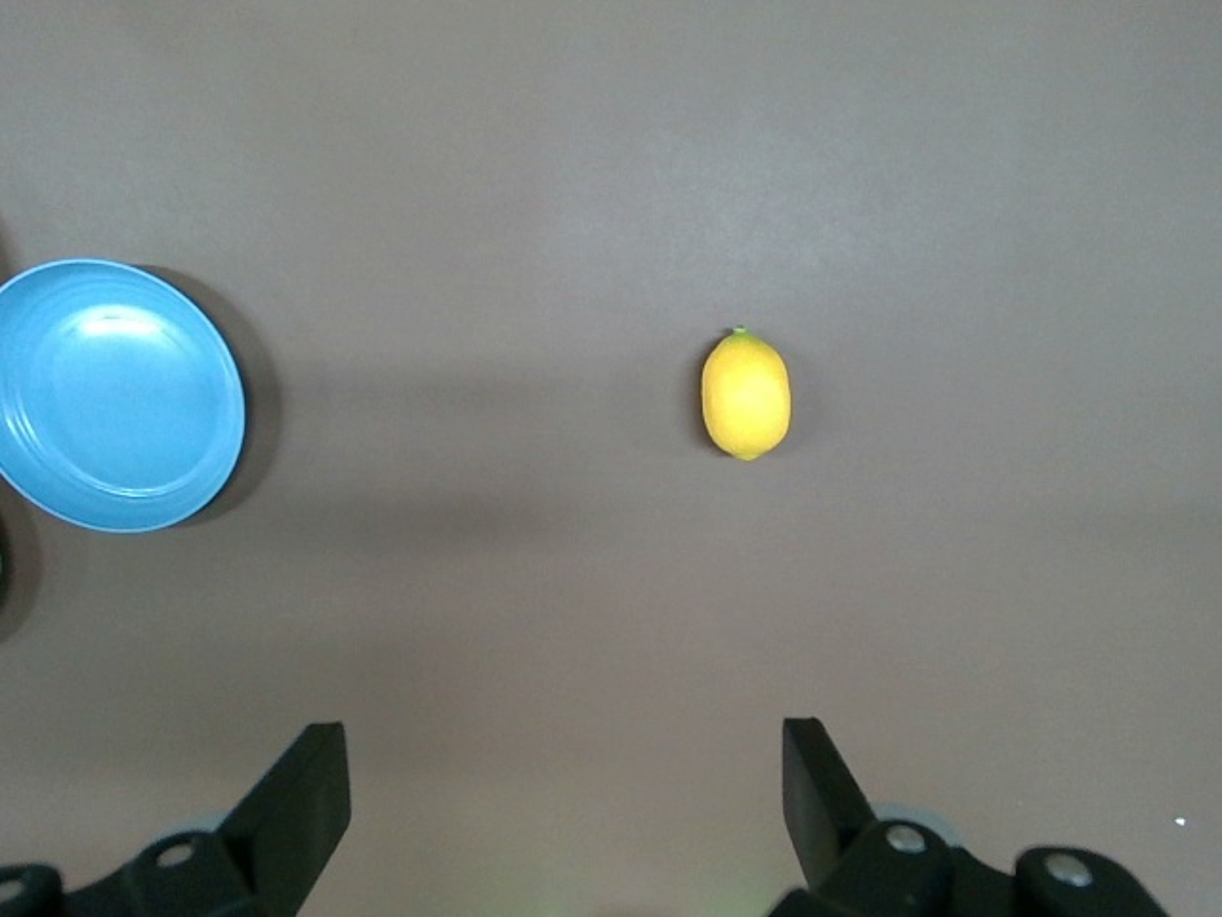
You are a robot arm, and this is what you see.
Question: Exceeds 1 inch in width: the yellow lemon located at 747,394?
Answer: yes

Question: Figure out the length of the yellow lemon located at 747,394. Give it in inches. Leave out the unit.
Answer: 4

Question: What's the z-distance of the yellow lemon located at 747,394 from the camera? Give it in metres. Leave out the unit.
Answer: 0.50

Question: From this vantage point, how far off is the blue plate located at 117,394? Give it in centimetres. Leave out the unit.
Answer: 54

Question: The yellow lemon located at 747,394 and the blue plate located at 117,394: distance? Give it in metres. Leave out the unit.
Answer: 0.46

